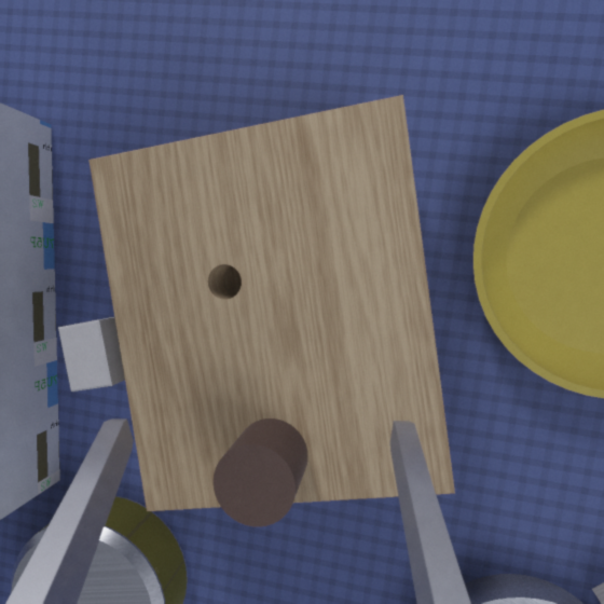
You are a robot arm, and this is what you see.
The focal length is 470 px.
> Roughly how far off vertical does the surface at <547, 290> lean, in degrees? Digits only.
90
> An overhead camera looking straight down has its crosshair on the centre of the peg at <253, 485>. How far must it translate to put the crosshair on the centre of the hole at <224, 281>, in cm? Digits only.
6.9
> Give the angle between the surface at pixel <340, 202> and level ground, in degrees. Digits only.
0
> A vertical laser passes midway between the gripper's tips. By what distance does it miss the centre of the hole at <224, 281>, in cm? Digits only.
4.5
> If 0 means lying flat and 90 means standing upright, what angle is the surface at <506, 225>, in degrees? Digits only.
33
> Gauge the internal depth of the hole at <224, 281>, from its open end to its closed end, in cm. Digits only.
1.7
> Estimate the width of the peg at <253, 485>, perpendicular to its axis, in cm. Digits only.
2.8
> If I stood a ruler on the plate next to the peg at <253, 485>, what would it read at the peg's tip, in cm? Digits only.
2.7
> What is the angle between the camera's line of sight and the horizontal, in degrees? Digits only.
79
